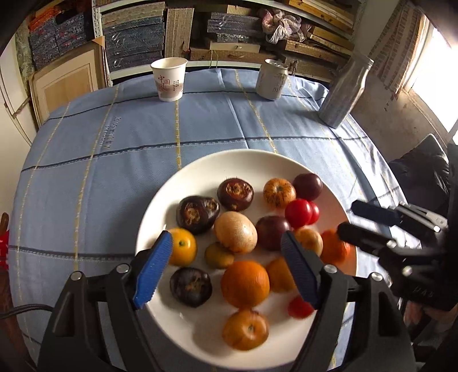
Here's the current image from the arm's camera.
<question>Would the robot find the pale tan round fruit located at (234, 230) narrow enough for its fingers, which open to 7.6 centimeters?</question>
<answer>yes</answer>
<question>Along the horizontal axis of the image, is the white plate located at (194, 330) left or right of the small red tomato located at (298, 212)?</question>
<answer>left</answer>
<question>The small red tomato located at (298, 212) is where the dark wrinkled fruit located at (191, 288) has to end up. Which way does it move, left or right?</question>
<answer>right</answer>
<question>Moving the pale tan round fruit located at (234, 230) toward the dark wrinkled fruit located at (191, 288): up or down, as seen in the picture?</question>
<answer>down</answer>
<question>With respect to the picture, does the white plate located at (194, 330) head down or up to reach the pale tan round fruit located at (234, 230)?</question>
<answer>up</answer>
